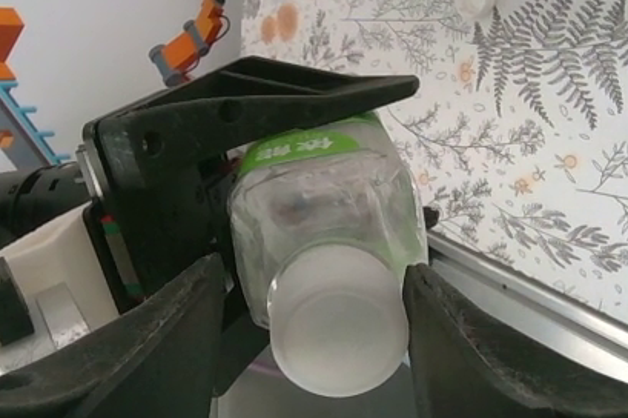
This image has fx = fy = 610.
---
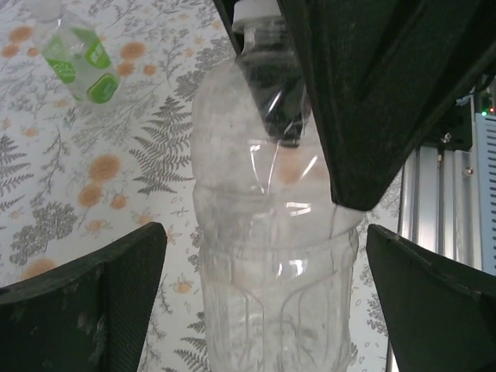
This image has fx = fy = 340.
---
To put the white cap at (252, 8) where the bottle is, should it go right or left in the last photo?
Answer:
Left.
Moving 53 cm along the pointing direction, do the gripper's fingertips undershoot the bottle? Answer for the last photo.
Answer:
No.
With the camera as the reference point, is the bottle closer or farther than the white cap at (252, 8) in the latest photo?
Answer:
Farther.
